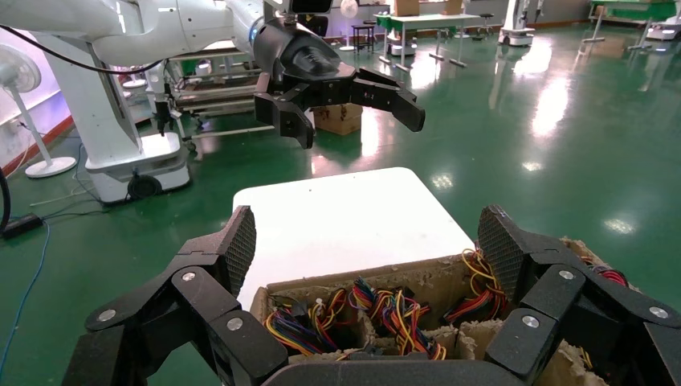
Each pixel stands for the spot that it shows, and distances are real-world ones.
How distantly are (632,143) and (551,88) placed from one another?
1.498 metres

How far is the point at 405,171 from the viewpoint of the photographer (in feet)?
3.738

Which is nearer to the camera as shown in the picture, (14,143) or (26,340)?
(26,340)

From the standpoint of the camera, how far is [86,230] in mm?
1949

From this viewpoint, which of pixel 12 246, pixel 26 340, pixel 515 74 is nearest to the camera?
pixel 26 340

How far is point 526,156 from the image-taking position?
263.2 cm

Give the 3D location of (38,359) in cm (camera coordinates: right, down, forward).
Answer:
(-113.5, 60.6, 129.4)

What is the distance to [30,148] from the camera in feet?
9.305

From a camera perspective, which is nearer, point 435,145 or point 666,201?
point 666,201

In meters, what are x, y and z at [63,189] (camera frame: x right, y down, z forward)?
(-1.882, -0.051, 2.332)

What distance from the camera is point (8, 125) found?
2649 millimetres

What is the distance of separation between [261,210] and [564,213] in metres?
1.852

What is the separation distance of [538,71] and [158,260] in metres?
4.939

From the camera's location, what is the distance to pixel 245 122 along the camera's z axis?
11.332ft

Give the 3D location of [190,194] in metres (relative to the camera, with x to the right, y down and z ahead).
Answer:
(-0.989, -0.018, 2.272)

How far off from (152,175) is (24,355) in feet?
3.693

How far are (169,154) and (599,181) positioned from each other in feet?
9.026

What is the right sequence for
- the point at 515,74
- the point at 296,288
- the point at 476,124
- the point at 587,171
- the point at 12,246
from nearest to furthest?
the point at 296,288, the point at 12,246, the point at 587,171, the point at 476,124, the point at 515,74

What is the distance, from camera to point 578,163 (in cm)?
250.6

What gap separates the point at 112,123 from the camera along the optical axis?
186.6cm

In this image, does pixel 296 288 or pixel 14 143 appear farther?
pixel 14 143

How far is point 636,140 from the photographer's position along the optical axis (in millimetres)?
2778

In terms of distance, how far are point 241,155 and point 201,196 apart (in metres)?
0.611
